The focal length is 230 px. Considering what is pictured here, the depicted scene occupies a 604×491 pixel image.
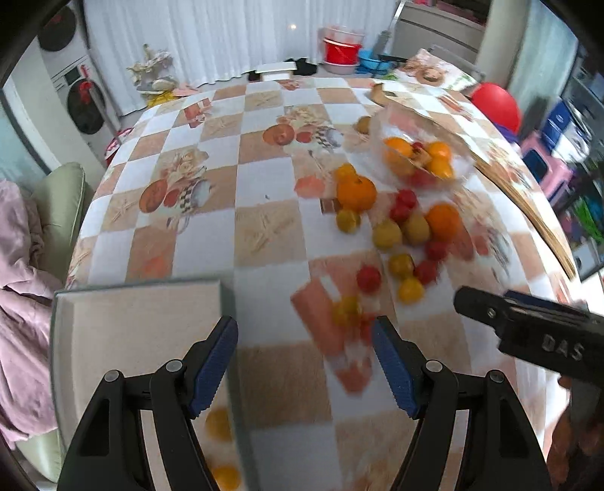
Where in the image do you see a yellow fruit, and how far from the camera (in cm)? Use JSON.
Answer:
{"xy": [218, 422], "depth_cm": 12.0}

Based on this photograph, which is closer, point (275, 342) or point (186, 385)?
point (186, 385)

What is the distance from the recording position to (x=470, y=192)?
0.765ft

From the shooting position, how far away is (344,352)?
0.535 ft

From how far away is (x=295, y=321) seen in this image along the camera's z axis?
0.571 ft

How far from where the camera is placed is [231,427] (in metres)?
0.11

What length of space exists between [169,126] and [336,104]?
282mm

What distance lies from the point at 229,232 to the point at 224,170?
0.290 ft

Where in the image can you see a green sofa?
[60, 196]

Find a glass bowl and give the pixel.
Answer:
(381, 125)

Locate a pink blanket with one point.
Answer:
(19, 302)

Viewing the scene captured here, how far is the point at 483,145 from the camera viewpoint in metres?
0.28

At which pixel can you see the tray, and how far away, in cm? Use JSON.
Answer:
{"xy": [132, 313], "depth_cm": 16.5}

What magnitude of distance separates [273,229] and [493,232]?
0.25 m

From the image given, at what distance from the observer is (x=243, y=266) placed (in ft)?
0.64

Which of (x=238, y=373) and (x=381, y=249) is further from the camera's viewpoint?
(x=381, y=249)

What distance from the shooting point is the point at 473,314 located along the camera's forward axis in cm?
11.4

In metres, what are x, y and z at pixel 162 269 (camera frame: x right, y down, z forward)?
(-0.135, 0.011, 0.194)

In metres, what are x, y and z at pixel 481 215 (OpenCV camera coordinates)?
(0.214, -0.052, 0.218)

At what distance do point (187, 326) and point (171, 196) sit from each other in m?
0.15

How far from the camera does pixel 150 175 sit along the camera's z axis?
250mm

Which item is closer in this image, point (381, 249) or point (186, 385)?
point (186, 385)
